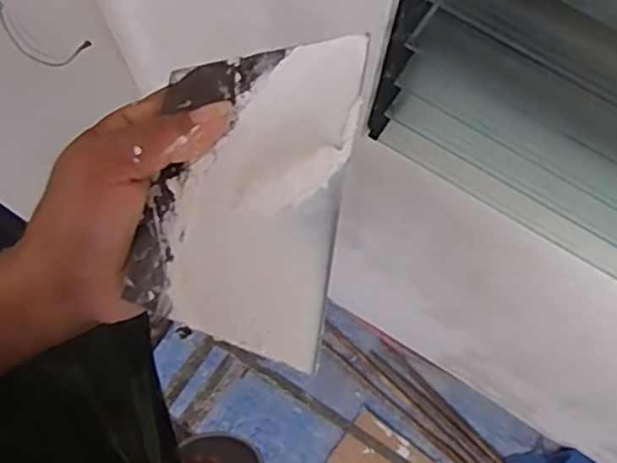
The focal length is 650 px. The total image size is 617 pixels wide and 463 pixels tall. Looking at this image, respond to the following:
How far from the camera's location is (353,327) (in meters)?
2.73

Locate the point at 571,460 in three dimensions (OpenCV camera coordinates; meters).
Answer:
(1.043, 0.906, 2.575)

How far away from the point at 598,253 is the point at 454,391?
1851 mm

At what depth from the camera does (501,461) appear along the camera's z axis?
2.70m

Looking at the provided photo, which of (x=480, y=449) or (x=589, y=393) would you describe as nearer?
(x=589, y=393)

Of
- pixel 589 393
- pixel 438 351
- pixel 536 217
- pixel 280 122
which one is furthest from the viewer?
pixel 438 351

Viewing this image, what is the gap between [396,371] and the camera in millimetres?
2757

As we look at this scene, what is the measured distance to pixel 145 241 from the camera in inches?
11.73

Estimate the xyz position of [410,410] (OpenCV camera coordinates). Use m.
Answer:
(0.426, 0.747, 2.716)

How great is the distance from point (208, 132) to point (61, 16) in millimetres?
870

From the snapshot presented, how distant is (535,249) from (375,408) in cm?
159.2

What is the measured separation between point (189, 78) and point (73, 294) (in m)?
0.12

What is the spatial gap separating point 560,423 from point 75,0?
216.1 centimetres

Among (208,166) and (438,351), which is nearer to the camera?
(208,166)

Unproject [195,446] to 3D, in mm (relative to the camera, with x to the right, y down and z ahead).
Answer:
(-126, 240, 726)

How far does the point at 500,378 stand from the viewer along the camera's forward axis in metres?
2.32

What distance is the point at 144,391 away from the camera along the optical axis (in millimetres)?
458

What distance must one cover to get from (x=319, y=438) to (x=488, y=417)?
2.313 ft

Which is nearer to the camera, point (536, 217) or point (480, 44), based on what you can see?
point (480, 44)

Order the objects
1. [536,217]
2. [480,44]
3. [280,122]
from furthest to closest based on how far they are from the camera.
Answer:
1. [536,217]
2. [480,44]
3. [280,122]

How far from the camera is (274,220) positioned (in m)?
0.28

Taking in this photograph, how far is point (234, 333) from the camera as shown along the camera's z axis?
0.891 feet

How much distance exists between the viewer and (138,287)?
0.29 m
